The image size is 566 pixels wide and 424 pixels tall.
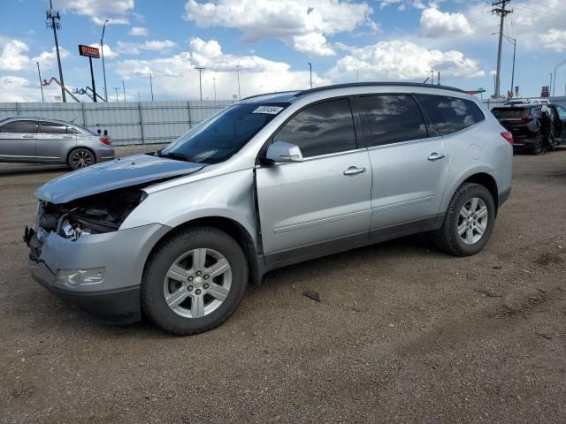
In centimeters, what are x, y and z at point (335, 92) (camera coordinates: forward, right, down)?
(407, 46, -105)

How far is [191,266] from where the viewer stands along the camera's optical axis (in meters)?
3.28

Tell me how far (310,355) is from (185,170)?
5.14 ft

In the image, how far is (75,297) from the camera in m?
3.02

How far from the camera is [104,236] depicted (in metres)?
2.97

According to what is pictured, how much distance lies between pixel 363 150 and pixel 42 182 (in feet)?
32.4

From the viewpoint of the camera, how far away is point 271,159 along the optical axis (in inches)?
137

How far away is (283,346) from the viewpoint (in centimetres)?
320

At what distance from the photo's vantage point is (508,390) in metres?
2.64

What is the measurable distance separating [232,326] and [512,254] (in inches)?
127

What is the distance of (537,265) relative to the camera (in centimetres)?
466

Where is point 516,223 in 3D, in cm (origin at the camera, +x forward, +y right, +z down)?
(631, 315, 15)

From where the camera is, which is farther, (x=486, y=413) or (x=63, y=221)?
(x=63, y=221)

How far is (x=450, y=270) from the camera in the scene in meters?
4.57

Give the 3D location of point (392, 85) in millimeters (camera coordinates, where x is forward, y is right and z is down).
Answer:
(4516, 1056, -1227)

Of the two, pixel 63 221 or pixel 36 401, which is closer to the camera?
pixel 36 401

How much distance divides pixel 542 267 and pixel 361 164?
2.21m

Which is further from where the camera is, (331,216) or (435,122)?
(435,122)

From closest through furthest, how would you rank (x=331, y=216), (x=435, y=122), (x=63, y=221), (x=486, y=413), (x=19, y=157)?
(x=486, y=413), (x=63, y=221), (x=331, y=216), (x=435, y=122), (x=19, y=157)

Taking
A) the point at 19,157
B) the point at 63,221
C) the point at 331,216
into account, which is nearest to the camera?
the point at 63,221

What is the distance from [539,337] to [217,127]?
305cm

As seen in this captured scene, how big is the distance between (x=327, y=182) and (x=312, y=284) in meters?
1.03

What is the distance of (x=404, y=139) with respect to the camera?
14.3 ft
